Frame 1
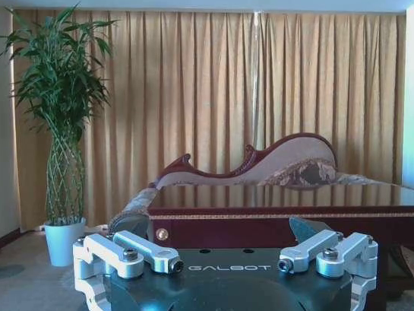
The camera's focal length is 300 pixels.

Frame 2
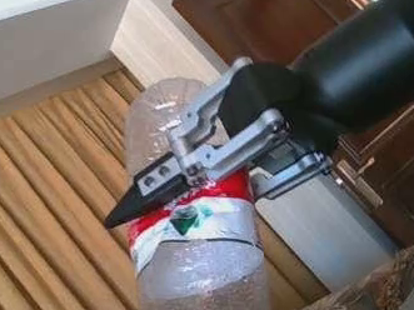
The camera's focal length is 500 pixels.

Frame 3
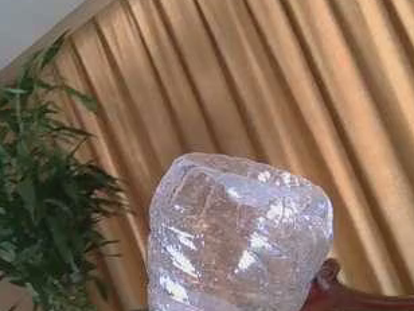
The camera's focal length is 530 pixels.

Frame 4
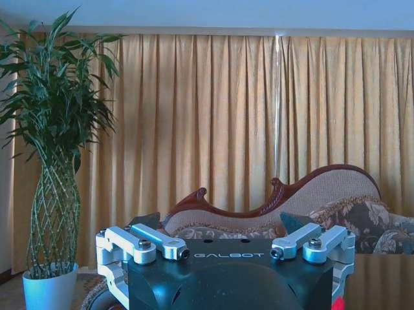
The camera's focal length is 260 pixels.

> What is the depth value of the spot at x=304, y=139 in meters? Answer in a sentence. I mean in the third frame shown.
The spot at x=304, y=139 sits about 2.23 meters away.
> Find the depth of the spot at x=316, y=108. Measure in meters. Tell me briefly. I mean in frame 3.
Somewhere near 2.19 meters.
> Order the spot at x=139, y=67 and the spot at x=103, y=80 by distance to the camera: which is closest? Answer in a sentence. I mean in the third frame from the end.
The spot at x=139, y=67 is closest.
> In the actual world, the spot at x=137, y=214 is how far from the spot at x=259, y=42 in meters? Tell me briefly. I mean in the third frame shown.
Straight line: 1.03 meters.
